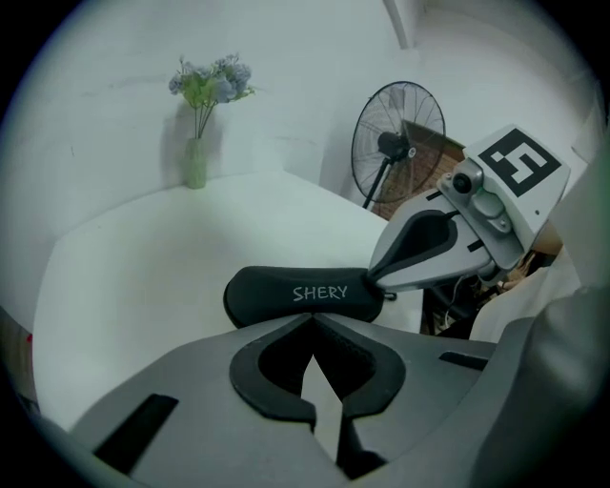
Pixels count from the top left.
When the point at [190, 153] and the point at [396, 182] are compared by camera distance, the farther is the point at [396, 182].
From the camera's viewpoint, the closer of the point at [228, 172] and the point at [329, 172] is the point at [228, 172].
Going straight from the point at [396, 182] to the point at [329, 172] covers 50.2 cm.
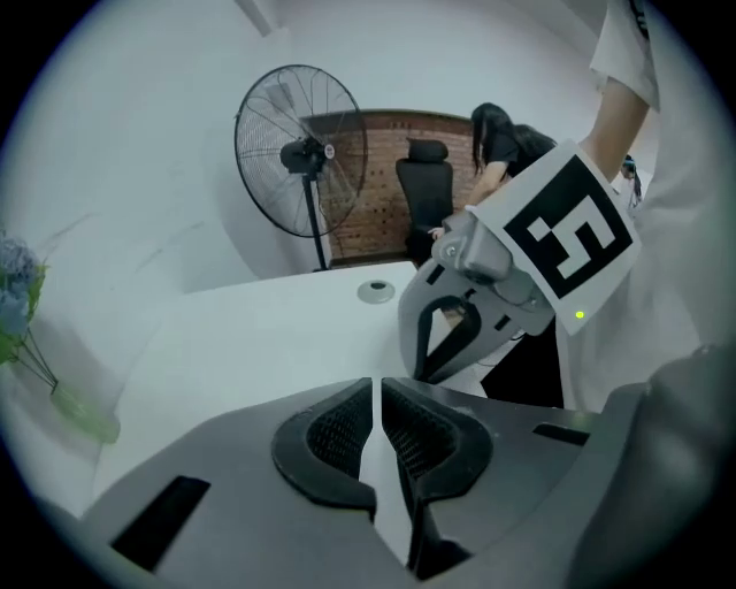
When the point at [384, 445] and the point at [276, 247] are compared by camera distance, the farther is the point at [276, 247].
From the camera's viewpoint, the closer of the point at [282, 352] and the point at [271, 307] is the point at [282, 352].
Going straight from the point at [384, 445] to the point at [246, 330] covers 25.1 cm.
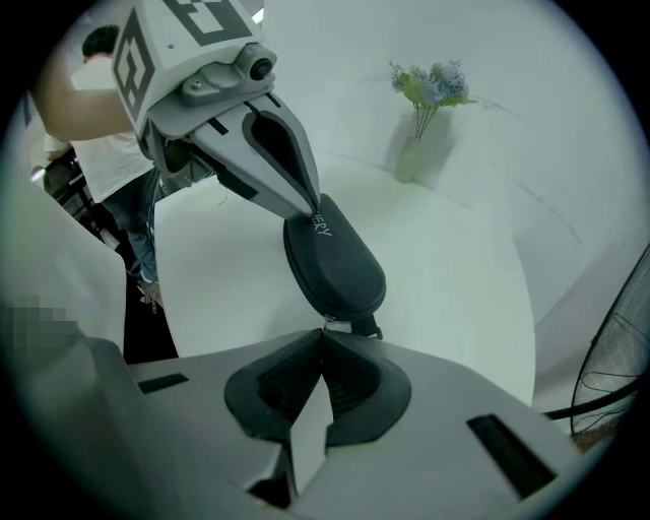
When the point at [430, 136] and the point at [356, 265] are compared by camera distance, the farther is the point at [430, 136].
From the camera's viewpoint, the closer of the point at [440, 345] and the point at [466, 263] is the point at [440, 345].
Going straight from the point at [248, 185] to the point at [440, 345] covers 20.9 cm.
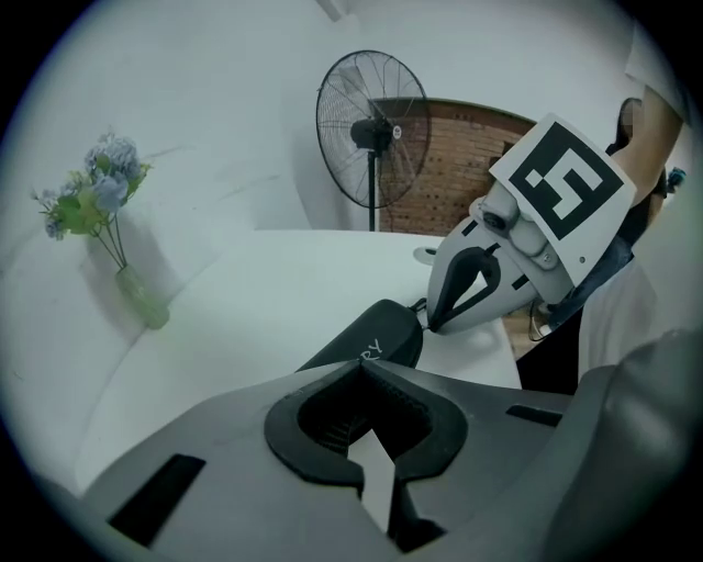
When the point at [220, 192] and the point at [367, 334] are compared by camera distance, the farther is the point at [220, 192].
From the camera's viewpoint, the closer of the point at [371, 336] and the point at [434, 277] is the point at [371, 336].
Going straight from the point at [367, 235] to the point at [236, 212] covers 37.8 cm.
